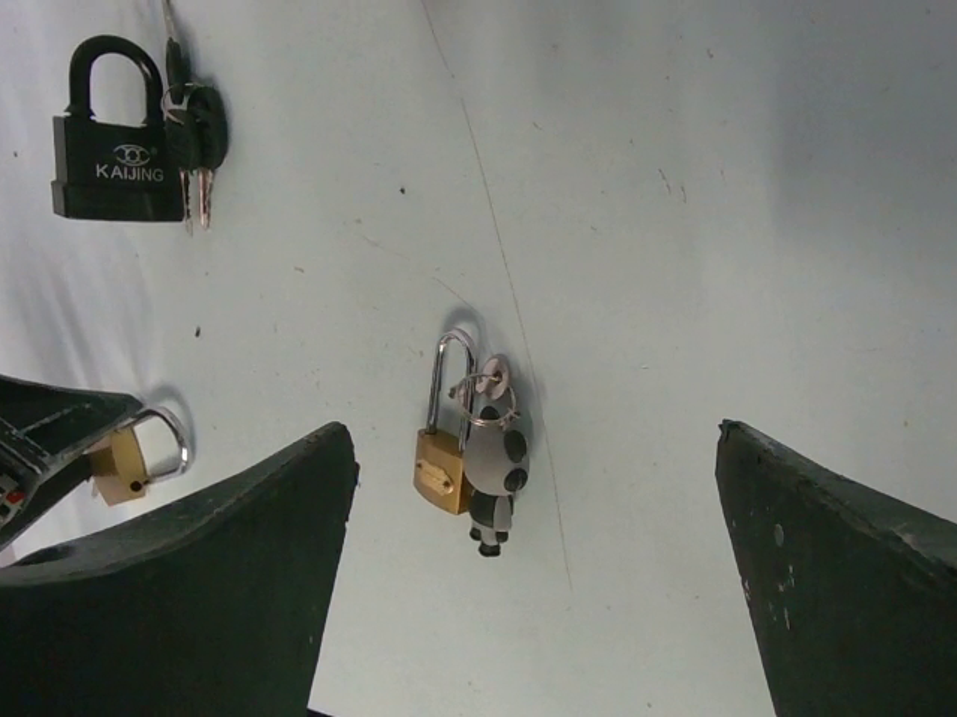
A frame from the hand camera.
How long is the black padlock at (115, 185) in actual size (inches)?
3.5 inches
